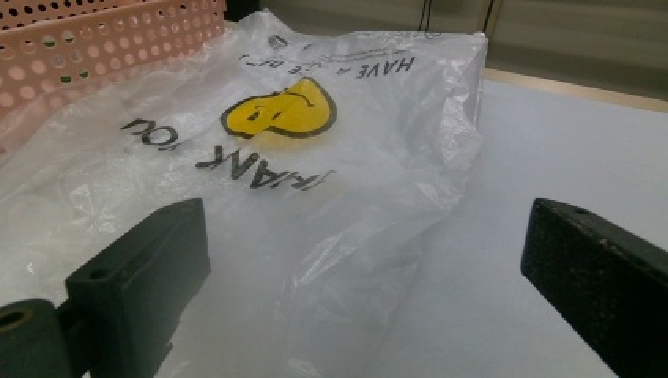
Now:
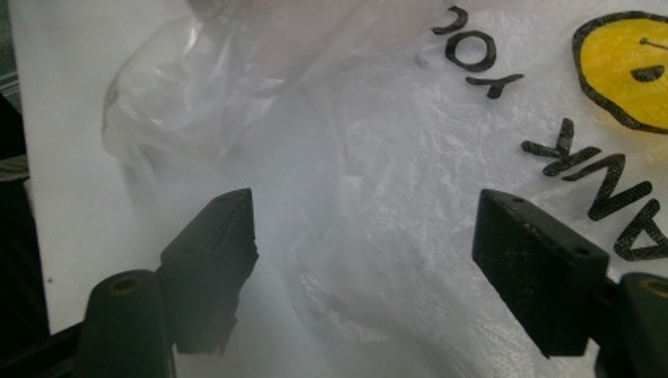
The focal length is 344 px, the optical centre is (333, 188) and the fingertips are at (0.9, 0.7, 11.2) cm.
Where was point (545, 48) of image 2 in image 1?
[205, 123]
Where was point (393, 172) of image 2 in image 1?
[109, 206]
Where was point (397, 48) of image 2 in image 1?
[108, 147]
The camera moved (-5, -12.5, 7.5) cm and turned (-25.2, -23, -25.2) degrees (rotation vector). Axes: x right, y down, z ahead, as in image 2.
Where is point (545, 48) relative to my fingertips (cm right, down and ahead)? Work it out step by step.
Same point in image 1: (205, 123)
Lens distortion: small
Without the rotation = (205, 123) rotated by (25.2, 23, 25.2) degrees = (418, -78)
Disparity in x = 418 − 545 = -127 px
Pixels from centre = 418 − 333 = 85 px
Depth = (focal length × move right − pixels from centre × move ahead) ÷ disparity = (344 × (-5) − 85 × 7.5) ÷ (-127) = (-1720 − 637.5) ÷ (-127) = -2357.5 ÷ (-127) = 18.6 cm
Right of the camera ≈ 11.6 cm
Down from the camera ≈ -7.7 cm
From the fingertips = (right, down, depth) − fingertips = (11.6, -7.7, 18.6) − (0.9, 0.7, 11.2) = (10.7, -8.4, 7.4) cm
Between the fingers? no
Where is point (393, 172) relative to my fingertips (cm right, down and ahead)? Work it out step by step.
Same point in image 1: (109, 206)
Lens distortion: small
Without the rotation = (109, 206) rotated by (25.2, 23, 25.2) degrees = (300, -8)
Disparity in y = -8 − 172 = -180 px
Pixels from centre = -8 − 188 = -196 px
Depth = (focal length × move down − pixels from centre × move ahead) ÷ disparity = (344 × (-12.5) − (-196) × 7.5) ÷ (-180) = (-4300 − (-1470)) ÷ (-180) = -2830 ÷ (-180) = 15.7 cm
Right of the camera = (x − centre x) × depth ÷ focal length = (393 − 333) × 15.7 ÷ 344 = 2.7 cm
Down from the camera = (y − centre y) × depth ÷ focal length = (172 − 188) × 15.7 ÷ 344 = -0.7 cm
From the fingertips = (right, down, depth) − fingertips = (2.7, -0.7, 15.7) − (0.9, 0.7, 11.2) = (1.8, -1.4, 4.5) cm
Between the fingers? no
